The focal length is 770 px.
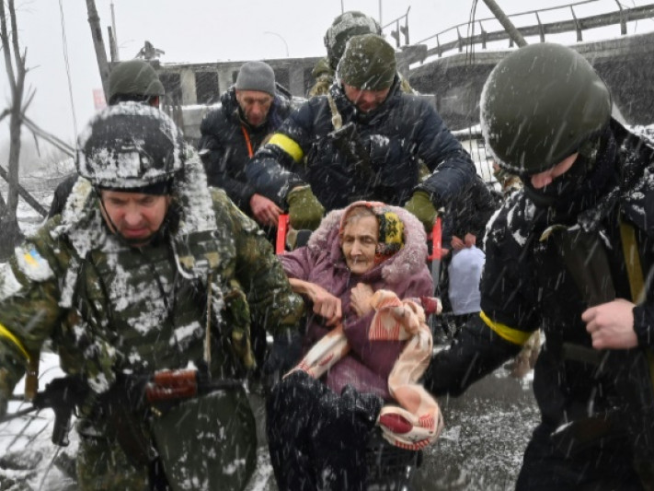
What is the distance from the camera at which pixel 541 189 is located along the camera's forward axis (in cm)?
232

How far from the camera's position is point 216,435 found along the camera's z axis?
2.73 m

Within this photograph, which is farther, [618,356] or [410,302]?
[410,302]

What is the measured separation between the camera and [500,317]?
2.74 meters

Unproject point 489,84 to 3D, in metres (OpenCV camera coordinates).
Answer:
(0.50, -0.49, 2.34)

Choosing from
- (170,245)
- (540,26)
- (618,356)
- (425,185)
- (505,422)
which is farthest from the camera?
(540,26)

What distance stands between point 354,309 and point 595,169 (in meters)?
1.84

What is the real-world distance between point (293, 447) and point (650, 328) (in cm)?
165

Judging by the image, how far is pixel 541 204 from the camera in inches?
94.0

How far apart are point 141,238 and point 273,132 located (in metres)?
3.10

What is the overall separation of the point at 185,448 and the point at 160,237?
0.74 metres

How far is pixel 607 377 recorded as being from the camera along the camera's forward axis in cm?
241

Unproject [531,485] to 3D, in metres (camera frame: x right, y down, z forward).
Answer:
(0.69, 0.81, 2.59)

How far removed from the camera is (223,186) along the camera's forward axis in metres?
5.52

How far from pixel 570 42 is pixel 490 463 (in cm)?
2429

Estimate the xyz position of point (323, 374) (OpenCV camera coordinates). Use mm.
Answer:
(-17, 597, 3568)

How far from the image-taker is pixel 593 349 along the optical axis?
2.37 m

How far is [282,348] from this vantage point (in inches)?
157

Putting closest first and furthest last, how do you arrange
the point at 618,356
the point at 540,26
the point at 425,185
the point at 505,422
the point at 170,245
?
the point at 618,356 < the point at 170,245 < the point at 425,185 < the point at 505,422 < the point at 540,26

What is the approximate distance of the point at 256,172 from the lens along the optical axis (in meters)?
4.54

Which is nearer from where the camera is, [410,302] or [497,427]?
[410,302]

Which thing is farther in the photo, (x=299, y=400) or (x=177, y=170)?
(x=299, y=400)

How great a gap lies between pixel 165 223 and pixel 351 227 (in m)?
1.56
